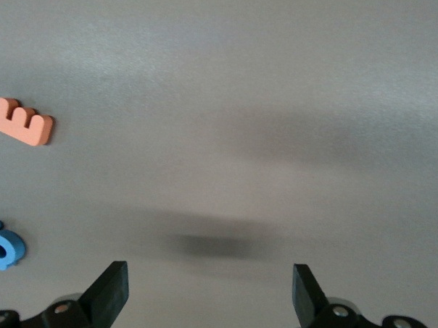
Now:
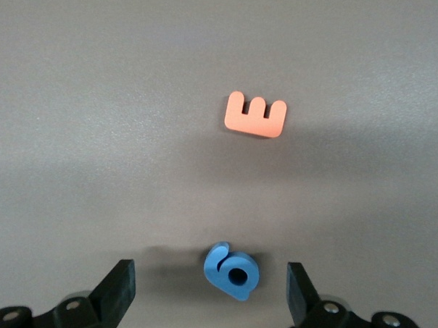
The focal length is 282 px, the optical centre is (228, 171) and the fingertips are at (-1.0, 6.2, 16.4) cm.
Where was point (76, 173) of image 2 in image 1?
out of view
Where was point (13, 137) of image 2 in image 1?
out of view
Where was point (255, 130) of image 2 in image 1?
[17, 136]
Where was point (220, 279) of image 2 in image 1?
out of view
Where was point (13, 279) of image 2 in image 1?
out of view
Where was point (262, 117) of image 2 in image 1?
[22, 126]
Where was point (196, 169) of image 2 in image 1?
out of view
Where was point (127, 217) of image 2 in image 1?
out of view
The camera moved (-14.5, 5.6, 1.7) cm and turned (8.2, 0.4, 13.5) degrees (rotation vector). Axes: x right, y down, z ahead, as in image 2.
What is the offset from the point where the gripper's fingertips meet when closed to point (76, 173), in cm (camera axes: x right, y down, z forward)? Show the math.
Match in image 1: out of view, so can't triangulate
Depth by eye ≈ 16.5 cm
Right of the camera = (x - centre x) · depth / focal length = (76 - 228) · 16.5 / 282 = -8.9 cm
Down from the camera = (y - centre y) · depth / focal length = (173 - 171) · 16.5 / 282 = 0.1 cm
From the fingertips = (right, down, depth) - fingertips = (-8.9, 0.1, 16.5) - (-1.0, 6.2, 16.4) = (-7.9, -6.1, 0.1) cm
Would closing now pinch that exact spot? no
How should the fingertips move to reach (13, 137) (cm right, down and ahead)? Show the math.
Match in image 1: out of view, so can't triangulate
Depth by eye ≈ 16.4 cm
Right of the camera ≈ -12.7 cm
Down from the camera ≈ -2.0 cm
From the fingertips = (right, down, depth) - fingertips = (-12.7, -2.0, 16.4) - (-1.0, 6.2, 16.4) = (-11.7, -8.2, 0.0) cm
Would closing now pinch that exact spot? no
